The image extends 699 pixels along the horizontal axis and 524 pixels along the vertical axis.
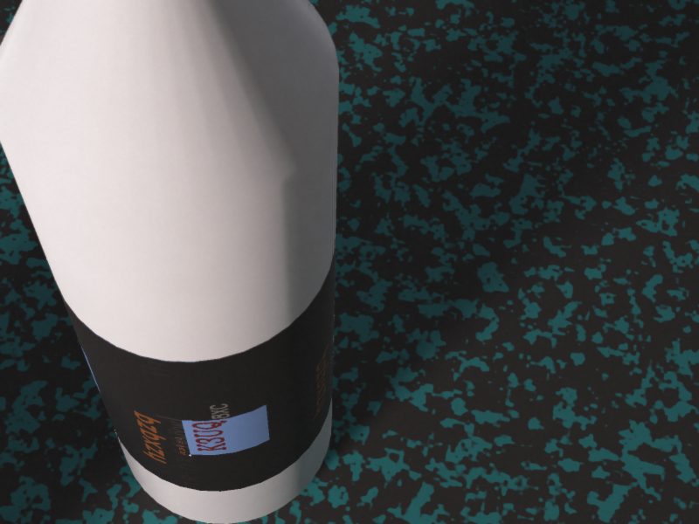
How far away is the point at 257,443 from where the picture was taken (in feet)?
1.384

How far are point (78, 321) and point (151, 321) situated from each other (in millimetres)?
42

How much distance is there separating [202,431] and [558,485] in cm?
17.0

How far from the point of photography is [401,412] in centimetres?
51.5

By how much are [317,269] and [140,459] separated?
140mm

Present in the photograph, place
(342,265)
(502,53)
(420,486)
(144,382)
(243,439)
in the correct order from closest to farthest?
1. (144,382)
2. (243,439)
3. (420,486)
4. (342,265)
5. (502,53)

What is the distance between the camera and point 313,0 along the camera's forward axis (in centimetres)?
62.6

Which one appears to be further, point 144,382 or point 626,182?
point 626,182

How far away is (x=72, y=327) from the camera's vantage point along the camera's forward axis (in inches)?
20.93

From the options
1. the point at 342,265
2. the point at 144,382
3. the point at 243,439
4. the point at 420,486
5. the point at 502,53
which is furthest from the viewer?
the point at 502,53

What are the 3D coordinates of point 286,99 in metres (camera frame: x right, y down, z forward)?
(-0.015, -0.038, 0.288)

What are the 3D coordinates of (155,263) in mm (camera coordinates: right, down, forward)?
(-49, 0, 304)

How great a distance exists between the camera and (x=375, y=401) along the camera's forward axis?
0.517 meters

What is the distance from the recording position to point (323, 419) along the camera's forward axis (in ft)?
1.526

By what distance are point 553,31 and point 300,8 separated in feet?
1.132

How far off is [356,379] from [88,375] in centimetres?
11.5

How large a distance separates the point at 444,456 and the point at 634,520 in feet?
0.265

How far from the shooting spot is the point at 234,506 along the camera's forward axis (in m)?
0.472

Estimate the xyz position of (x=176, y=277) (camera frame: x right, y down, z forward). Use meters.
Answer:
(-0.044, 0.004, 0.310)

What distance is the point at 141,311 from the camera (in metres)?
0.329

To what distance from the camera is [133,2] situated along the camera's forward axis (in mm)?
258

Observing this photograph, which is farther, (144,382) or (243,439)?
(243,439)
